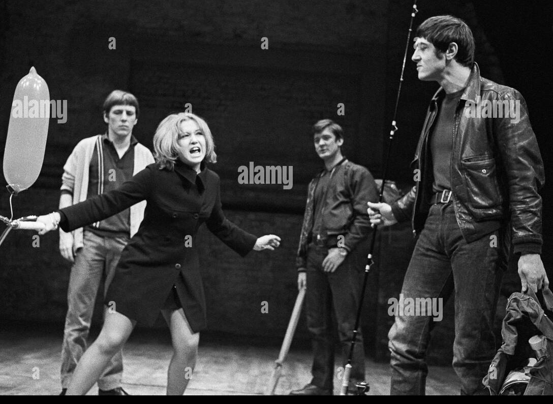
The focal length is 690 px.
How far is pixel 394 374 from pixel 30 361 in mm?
3974

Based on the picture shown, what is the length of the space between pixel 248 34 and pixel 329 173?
341 cm

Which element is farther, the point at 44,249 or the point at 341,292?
the point at 44,249

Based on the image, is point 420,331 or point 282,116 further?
point 282,116

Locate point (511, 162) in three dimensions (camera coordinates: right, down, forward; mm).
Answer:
(1160, -197, 3421)

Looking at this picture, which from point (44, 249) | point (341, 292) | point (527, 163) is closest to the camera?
point (527, 163)

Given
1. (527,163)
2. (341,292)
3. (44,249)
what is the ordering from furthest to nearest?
(44,249)
(341,292)
(527,163)

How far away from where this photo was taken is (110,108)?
5177mm

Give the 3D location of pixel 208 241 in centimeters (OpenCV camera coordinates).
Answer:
(-85, 49, 858)

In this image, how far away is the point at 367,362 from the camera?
7.45m

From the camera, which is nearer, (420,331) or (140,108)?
(420,331)

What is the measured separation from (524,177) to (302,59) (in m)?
5.59

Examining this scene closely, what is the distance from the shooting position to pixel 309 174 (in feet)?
28.4

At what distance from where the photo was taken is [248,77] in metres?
8.75

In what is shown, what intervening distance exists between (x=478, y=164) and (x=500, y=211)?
0.87 feet

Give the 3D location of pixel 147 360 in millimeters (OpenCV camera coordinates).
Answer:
(-1273, 1569, 6799)

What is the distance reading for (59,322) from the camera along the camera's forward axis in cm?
845

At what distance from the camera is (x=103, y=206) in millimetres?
3656

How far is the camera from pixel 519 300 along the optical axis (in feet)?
11.2

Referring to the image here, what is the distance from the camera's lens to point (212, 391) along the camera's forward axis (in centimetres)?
556

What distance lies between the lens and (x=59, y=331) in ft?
26.5

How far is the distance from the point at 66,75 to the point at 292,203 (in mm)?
3230
